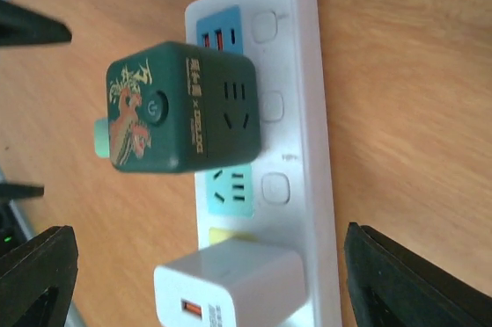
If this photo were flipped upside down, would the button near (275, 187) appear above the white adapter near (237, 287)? No
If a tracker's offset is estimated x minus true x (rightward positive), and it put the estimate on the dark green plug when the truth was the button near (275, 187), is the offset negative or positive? Negative
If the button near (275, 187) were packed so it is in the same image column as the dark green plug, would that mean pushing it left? Yes
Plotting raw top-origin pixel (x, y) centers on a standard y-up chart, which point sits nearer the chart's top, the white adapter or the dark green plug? The white adapter
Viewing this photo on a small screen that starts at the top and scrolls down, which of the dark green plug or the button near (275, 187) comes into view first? The dark green plug
